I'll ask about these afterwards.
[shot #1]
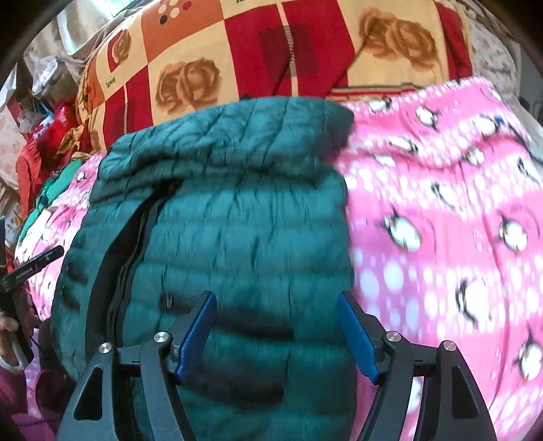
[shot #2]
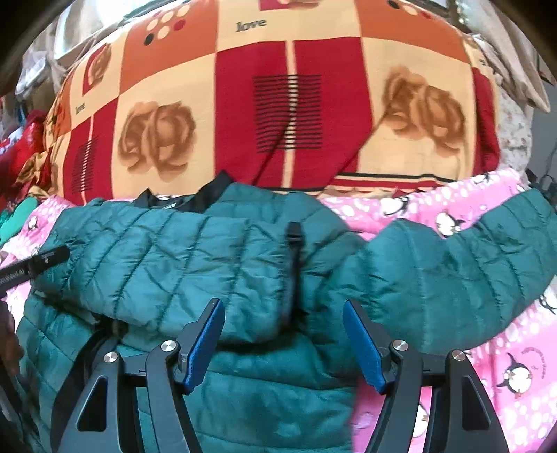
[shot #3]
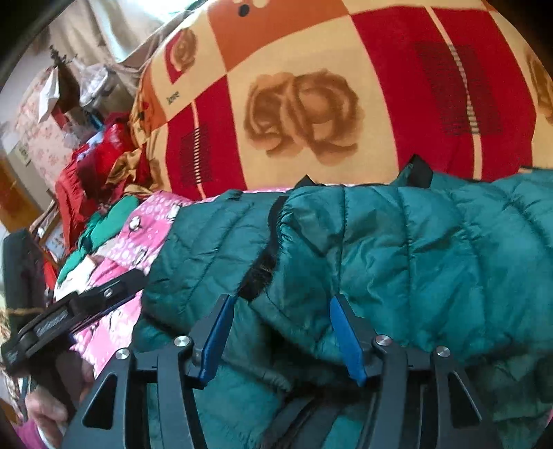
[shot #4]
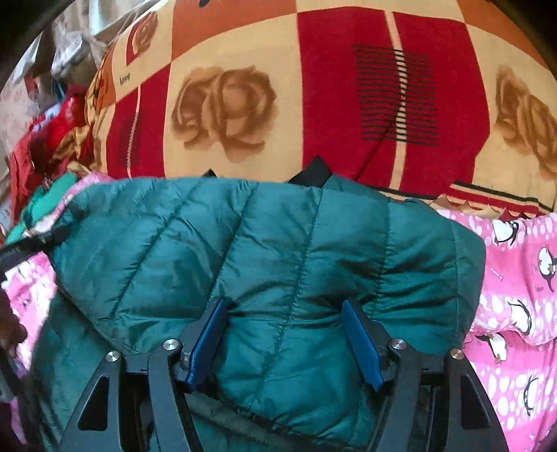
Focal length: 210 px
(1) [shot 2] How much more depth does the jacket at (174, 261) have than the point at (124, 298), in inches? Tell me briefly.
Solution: Around 1.6 inches deeper.
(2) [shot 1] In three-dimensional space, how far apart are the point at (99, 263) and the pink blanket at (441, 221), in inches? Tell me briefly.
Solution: 16.4 inches
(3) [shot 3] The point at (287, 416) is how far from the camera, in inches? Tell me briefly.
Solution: 4.1 inches or so.
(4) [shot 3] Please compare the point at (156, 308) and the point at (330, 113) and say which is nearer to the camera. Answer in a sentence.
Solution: The point at (156, 308) is nearer the lens.
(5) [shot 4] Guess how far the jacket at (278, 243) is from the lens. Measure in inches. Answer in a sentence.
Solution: It's 5.0 inches away.
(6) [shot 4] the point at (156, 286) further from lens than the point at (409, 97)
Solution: no
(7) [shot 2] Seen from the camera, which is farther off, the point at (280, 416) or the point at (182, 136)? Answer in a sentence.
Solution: The point at (182, 136) is more distant.
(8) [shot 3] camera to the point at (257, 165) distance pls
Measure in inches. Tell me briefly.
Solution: Looks like 13.8 inches.
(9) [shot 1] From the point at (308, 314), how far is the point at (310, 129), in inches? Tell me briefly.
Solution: Somewhere around 7.7 inches.
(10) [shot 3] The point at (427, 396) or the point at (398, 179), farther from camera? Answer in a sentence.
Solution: The point at (398, 179) is the more distant one.
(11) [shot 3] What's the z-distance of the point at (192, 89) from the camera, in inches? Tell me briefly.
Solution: 14.6 inches, roughly.
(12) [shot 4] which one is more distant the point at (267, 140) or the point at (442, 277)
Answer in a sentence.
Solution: The point at (267, 140) lies farther out.
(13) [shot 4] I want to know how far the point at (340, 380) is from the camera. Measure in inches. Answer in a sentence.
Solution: The point at (340, 380) sits about 3.5 inches away.
